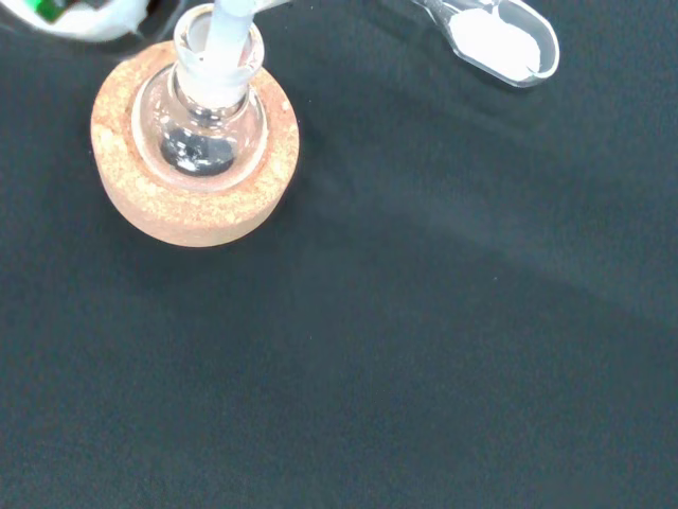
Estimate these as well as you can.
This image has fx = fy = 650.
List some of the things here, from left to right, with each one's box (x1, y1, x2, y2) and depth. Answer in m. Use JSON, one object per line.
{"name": "cork ring stand", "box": [91, 42, 299, 247], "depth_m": 0.241}
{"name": "round glass flask", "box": [131, 4, 268, 192], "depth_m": 0.228}
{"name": "clear plastic scoop", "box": [412, 0, 559, 87], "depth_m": 0.327}

